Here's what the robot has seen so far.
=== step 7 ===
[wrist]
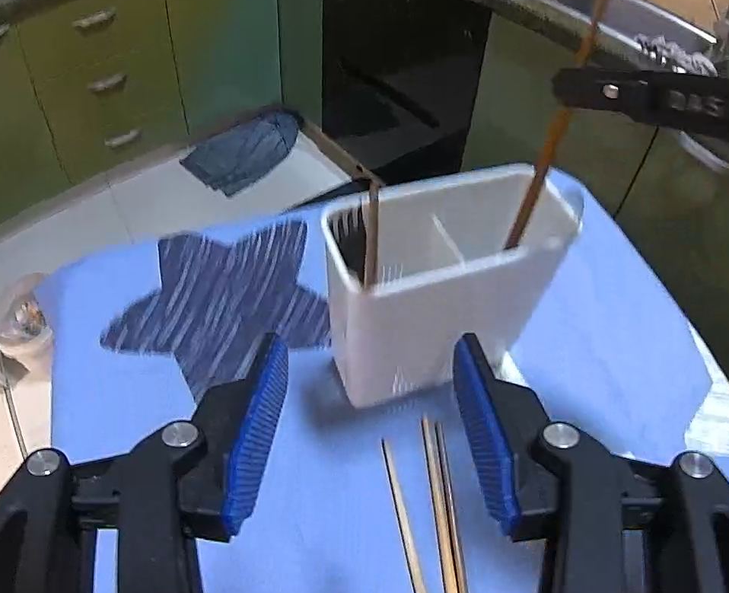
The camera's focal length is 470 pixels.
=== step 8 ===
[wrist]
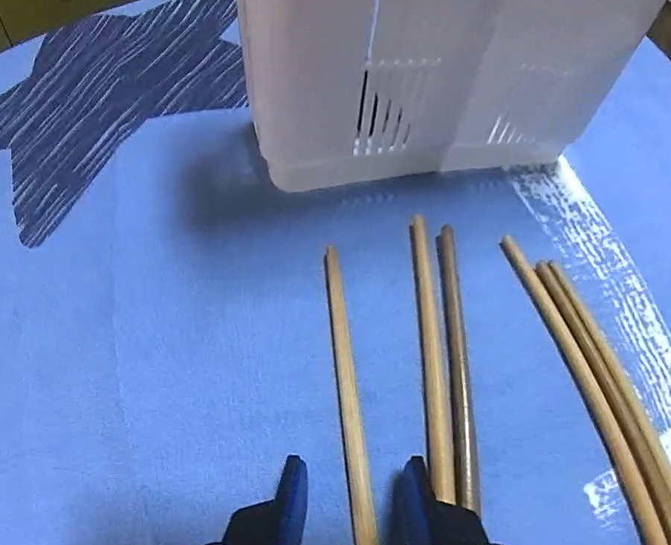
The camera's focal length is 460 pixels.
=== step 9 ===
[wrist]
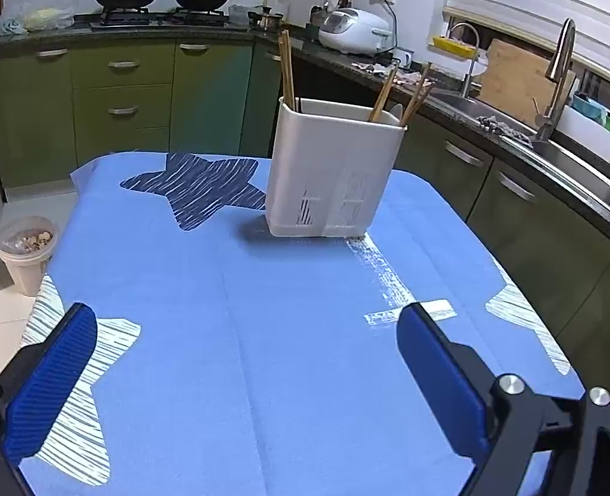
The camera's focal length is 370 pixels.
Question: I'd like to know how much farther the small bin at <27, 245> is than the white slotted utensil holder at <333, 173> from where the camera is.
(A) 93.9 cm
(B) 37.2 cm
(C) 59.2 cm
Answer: (C) 59.2 cm

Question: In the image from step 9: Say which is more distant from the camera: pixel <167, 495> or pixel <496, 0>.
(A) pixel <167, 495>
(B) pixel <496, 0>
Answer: (B) pixel <496, 0>

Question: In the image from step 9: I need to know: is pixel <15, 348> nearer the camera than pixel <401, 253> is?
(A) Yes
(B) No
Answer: (B) No

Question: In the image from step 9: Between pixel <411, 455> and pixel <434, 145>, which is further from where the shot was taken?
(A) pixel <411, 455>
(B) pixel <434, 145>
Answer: (B) pixel <434, 145>

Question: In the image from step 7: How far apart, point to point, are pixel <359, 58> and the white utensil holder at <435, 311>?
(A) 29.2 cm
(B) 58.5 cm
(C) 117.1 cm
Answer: (C) 117.1 cm

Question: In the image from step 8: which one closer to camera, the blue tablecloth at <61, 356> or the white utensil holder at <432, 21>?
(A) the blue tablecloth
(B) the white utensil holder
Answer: (B) the white utensil holder

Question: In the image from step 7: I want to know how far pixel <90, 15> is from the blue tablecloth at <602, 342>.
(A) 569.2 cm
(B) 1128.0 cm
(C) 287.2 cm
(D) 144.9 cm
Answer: (D) 144.9 cm

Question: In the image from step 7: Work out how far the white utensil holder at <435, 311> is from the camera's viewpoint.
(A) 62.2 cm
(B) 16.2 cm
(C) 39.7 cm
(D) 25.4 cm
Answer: (D) 25.4 cm

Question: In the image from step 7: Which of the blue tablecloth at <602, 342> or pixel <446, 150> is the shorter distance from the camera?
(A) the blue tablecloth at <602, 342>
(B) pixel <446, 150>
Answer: (A) the blue tablecloth at <602, 342>

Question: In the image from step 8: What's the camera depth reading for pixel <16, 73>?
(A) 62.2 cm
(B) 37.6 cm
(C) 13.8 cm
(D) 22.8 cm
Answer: (D) 22.8 cm

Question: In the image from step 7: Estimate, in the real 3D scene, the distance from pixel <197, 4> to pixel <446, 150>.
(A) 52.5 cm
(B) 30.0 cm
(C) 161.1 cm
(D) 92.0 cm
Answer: (D) 92.0 cm

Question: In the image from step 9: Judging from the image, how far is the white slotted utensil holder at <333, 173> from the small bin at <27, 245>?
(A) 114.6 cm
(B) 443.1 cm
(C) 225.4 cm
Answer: (A) 114.6 cm

